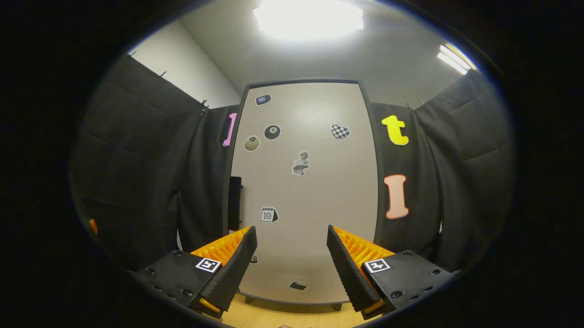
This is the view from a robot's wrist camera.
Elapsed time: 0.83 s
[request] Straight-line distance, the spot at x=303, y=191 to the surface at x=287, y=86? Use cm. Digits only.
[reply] 36.8
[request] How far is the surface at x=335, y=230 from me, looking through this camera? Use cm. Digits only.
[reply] 13.0
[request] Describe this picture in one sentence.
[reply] A wide-angle view past two open gripper fingers with orange pads shows a tall pale panel with stickers on it, with dark curtains and colourful letter shapes on either side and a bright ceiling light above.
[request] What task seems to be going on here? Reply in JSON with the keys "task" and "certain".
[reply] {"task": "an open gripper facing a pale panel with stickers on it, perhaps approaching it", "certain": false}
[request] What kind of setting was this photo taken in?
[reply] Indoor area with black curtains
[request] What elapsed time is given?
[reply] 0.83 s
